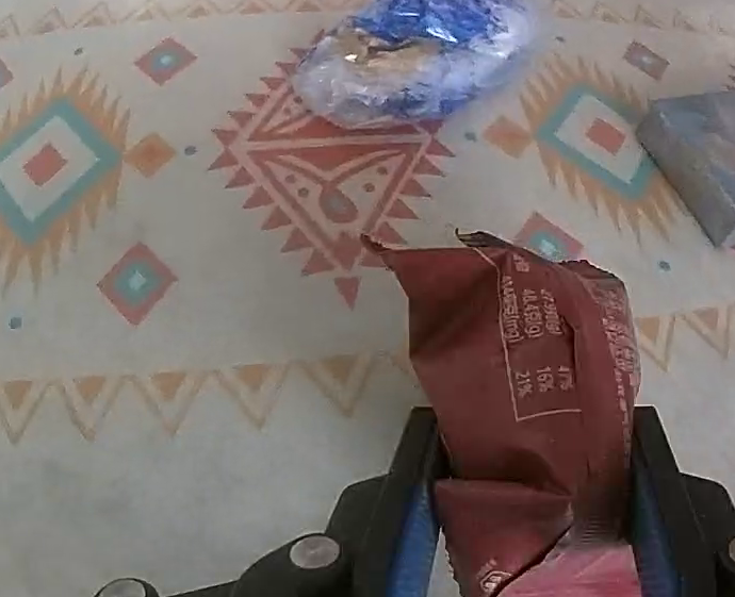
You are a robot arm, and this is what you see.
Is pixel (120, 40) nearer to the camera than pixel (323, 311), or the other way round? Reply in plain English.
Answer: It's pixel (323, 311).
In terms of distance to the camera, which is greater: pixel (225, 353) or pixel (608, 156)? Reply in plain English.
Answer: It's pixel (608, 156).
As seen in the photo, which lies farther from the camera: pixel (211, 408) or pixel (444, 165)? Reply in plain English.
Answer: Farther: pixel (444, 165)
In this image, is pixel (573, 504) over 7 inches away from the camera? True or false?
Answer: false
